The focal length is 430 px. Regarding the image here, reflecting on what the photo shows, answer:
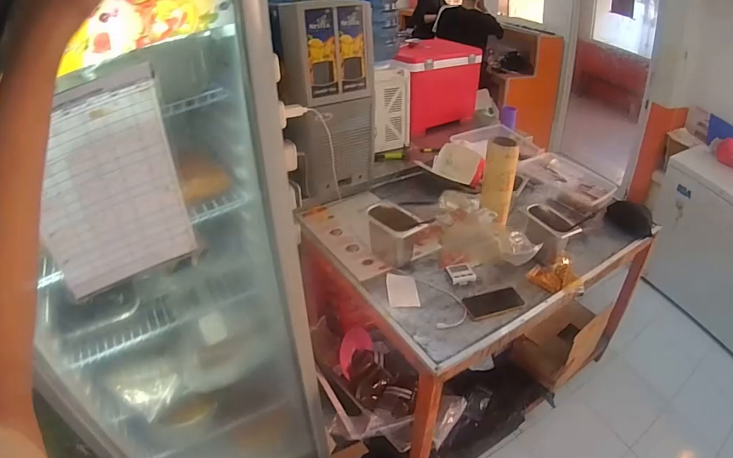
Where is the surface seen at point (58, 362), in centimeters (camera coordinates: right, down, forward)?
(-58.8, 23.2, 64.3)

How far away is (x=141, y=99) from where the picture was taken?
1.577ft

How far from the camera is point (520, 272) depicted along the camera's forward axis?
3.996 ft

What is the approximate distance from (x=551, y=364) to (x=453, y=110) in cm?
125.1

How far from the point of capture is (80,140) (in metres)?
0.46

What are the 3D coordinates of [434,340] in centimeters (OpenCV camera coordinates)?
(16.1, 25.9, 98.8)

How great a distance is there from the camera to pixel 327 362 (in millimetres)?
1606

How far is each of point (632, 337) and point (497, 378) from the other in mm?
869

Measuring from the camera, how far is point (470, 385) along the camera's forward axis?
161.2 centimetres

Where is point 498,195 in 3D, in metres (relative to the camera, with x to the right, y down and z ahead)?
(0.387, -0.105, 1.232)

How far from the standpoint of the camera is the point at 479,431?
1.45 meters

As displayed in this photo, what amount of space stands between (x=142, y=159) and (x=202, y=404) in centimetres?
61.1

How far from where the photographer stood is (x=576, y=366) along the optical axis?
1627 millimetres

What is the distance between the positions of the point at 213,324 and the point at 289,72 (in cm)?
81.6

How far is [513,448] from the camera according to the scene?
1446mm

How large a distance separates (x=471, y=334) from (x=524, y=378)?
81.2 centimetres

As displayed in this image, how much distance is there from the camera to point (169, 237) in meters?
0.60

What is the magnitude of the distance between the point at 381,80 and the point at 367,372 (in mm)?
1158
